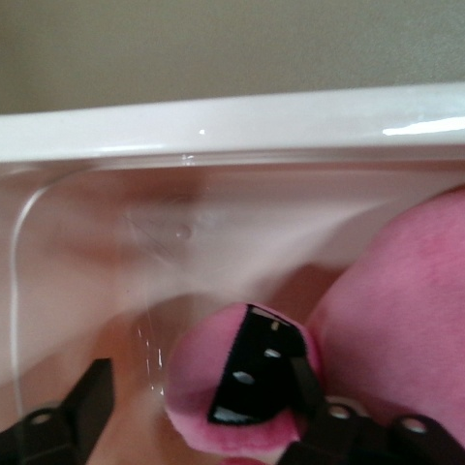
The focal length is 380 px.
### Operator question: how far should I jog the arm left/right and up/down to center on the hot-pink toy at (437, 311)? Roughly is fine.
8 centimeters to the right and 4 centimeters up to line up with the hot-pink toy at (437, 311).

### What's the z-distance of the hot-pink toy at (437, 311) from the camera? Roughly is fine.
13 centimeters.

